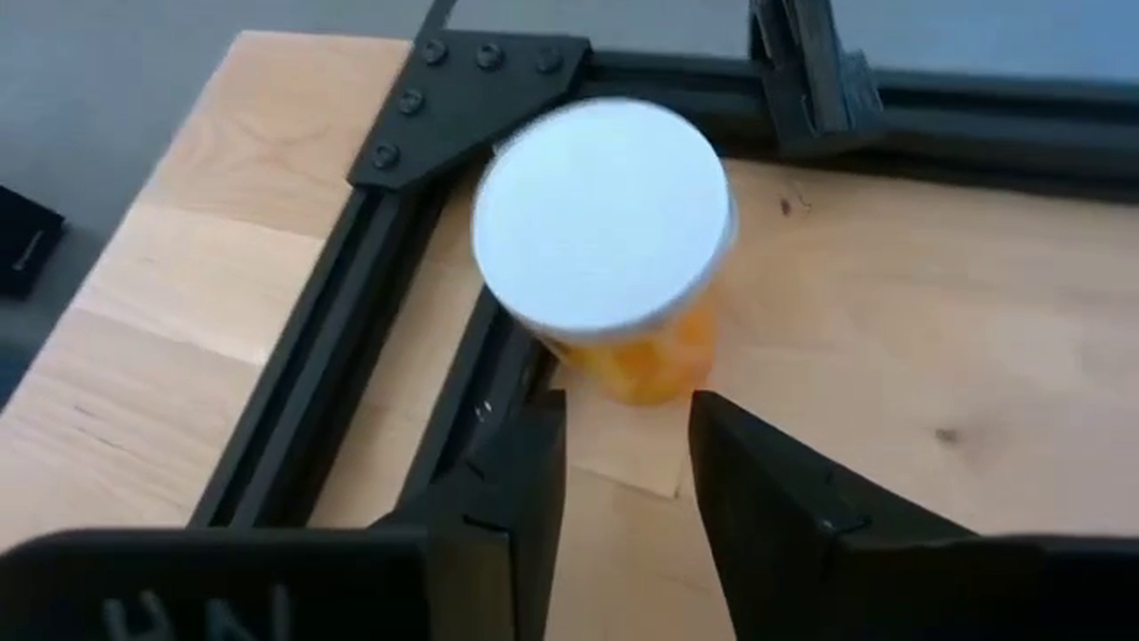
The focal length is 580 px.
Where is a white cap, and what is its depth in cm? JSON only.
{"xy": [602, 232], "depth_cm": 9.7}
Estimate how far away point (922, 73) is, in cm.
14.7
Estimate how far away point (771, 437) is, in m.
0.086
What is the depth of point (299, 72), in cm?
24.0
